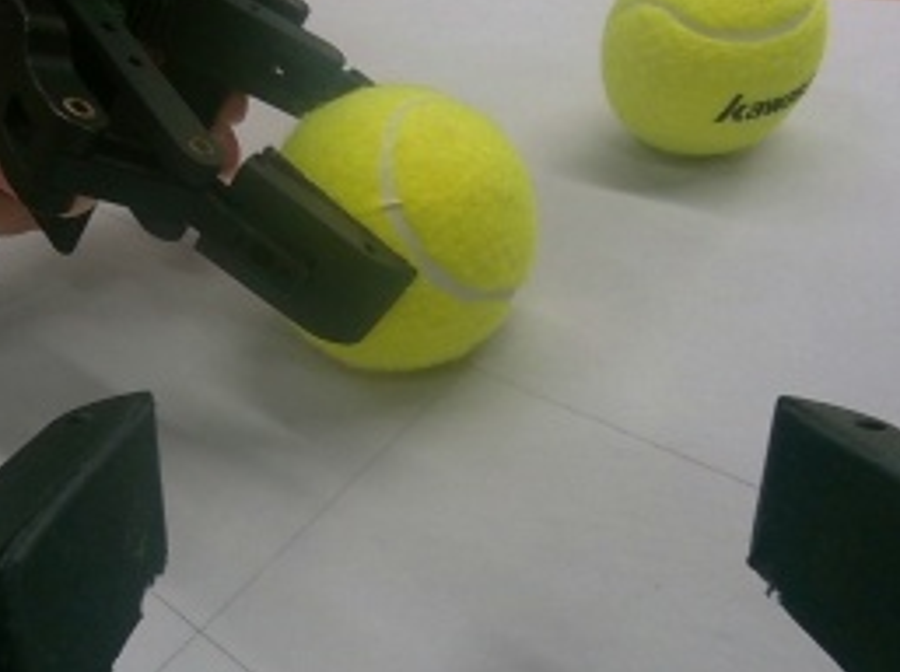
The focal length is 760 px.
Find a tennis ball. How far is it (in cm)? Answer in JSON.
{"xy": [400, 152], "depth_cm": 15.6}
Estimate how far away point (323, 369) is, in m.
0.203
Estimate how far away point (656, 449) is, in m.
0.171
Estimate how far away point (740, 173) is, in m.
0.249
